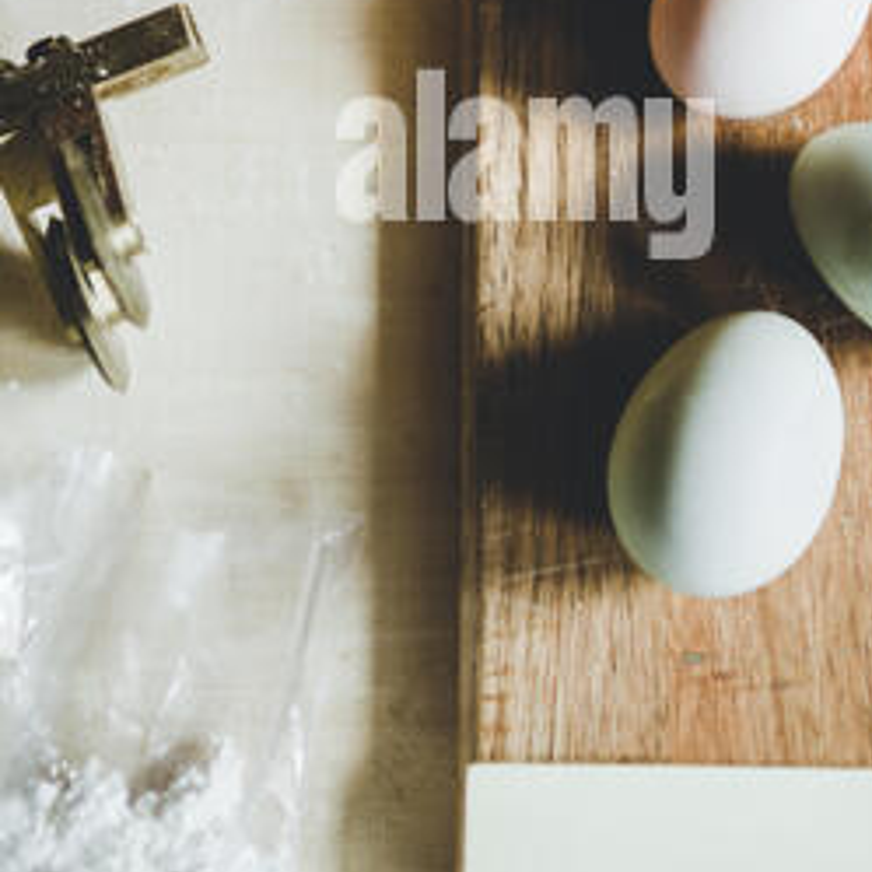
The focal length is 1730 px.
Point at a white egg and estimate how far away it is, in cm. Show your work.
Position in the image: (730, 457)
Endpoints: (677, 590), (782, 316)
Size in pixels = √((782 − 677)² + (590 − 316)²) = 293 px
Real size ≈ 5.6 cm
Distance from the camera = focal length × real size / size in pixels = 1730 × 5.6 / 293 = 33.1 cm
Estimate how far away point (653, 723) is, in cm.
35.8
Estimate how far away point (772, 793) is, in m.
0.356
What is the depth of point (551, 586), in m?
0.362
